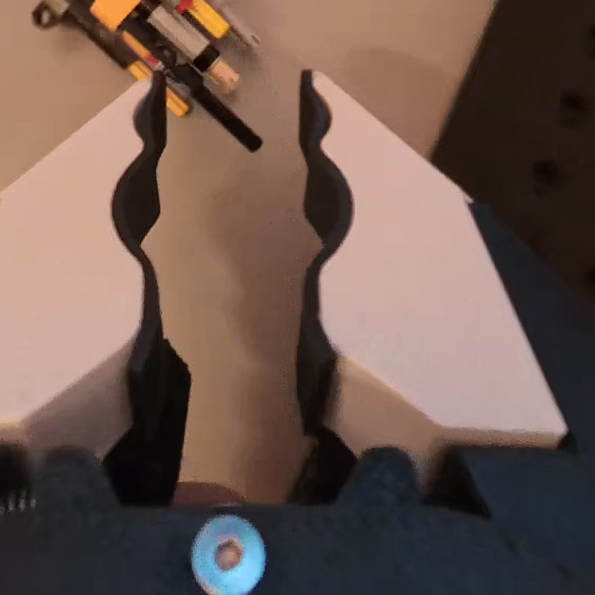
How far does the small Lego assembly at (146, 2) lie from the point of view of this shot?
It's 14.6 cm away.
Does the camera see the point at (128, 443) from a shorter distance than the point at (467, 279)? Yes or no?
No.
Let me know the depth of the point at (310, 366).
Maybe 7.8 cm.
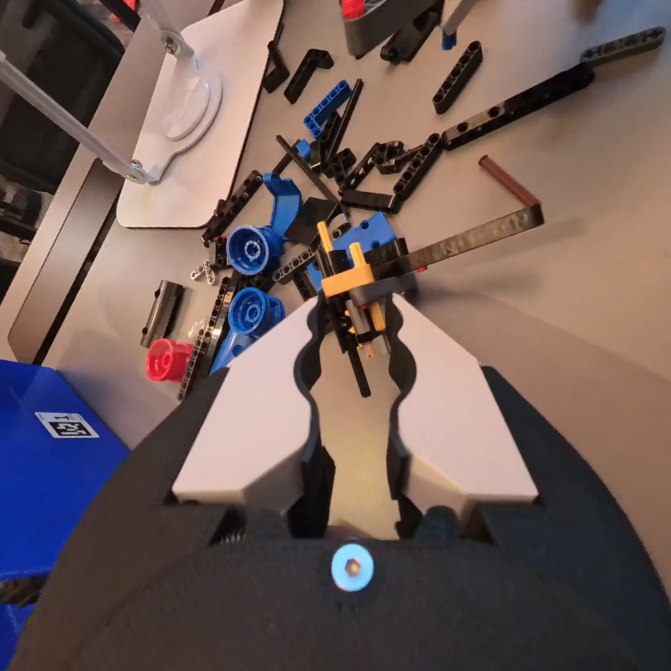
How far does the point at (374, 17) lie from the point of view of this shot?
It's 8.7 cm away.
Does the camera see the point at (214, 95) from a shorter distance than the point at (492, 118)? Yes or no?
No.
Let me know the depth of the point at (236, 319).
Maybe 22.2 cm.
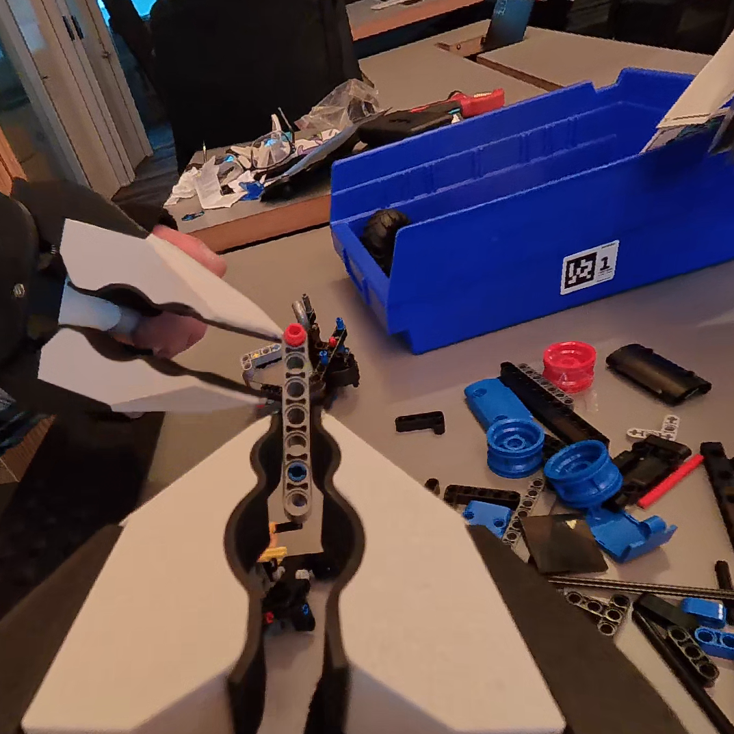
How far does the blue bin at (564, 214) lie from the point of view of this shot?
It's 41.3 cm away.
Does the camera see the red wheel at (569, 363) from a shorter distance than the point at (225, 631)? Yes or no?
No.
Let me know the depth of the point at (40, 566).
Maybe 28.8 cm.
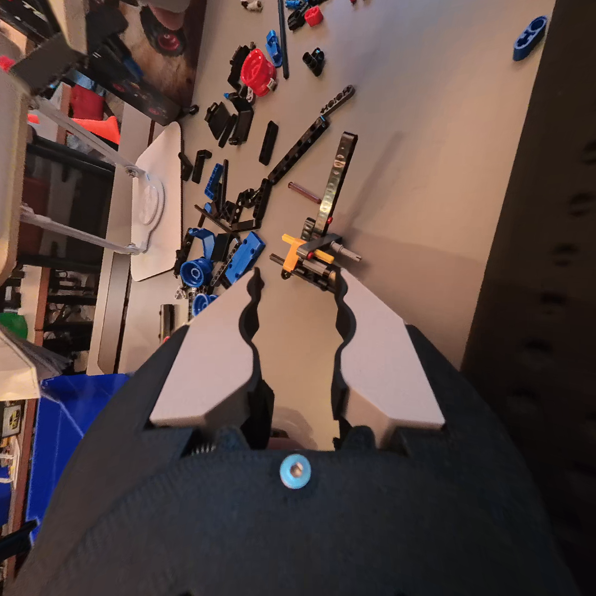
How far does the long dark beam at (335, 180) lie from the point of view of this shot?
It's 15.7 cm away.
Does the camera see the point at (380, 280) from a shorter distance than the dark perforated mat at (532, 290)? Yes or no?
No.
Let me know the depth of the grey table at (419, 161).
Maybe 16.6 cm.
